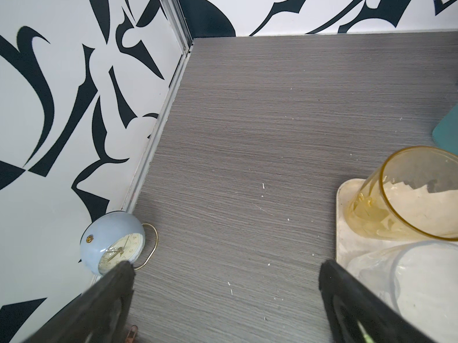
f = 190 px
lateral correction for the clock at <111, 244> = left
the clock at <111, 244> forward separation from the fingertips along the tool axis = 13.2 centimetres
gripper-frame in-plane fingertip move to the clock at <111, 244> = left: 15.6 centimetres, down: 13.0 centimetres
